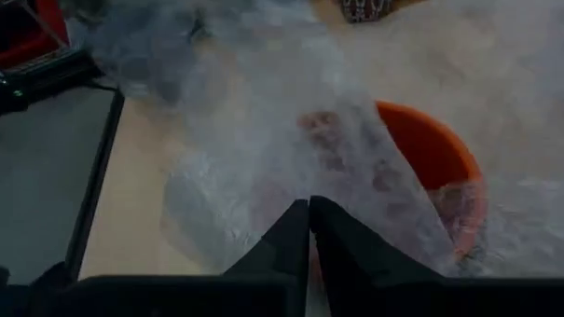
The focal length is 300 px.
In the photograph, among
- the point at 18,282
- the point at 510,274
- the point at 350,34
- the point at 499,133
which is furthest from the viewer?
the point at 350,34

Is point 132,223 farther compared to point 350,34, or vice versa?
point 350,34

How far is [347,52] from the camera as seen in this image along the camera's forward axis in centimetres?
34.2

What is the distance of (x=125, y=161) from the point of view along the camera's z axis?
1.125 ft

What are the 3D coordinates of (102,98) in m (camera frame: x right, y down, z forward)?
(-0.269, -0.090, 0.452)

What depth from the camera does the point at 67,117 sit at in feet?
1.464

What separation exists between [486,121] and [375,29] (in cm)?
17.5

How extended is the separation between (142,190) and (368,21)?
32.1cm

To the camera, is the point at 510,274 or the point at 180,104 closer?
the point at 510,274

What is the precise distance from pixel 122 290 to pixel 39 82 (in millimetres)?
642

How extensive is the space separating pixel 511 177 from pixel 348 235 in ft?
0.632

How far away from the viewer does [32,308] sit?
0.235 meters

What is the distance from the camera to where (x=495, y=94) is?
25.0cm

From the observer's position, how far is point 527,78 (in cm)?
25.0

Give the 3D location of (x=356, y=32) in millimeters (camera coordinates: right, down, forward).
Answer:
(89, -150, 359)

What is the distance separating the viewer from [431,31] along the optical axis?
322mm

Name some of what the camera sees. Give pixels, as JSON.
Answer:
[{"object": "bubble wrap", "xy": [300, 183]}]

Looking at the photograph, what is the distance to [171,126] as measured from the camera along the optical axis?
1.171 feet
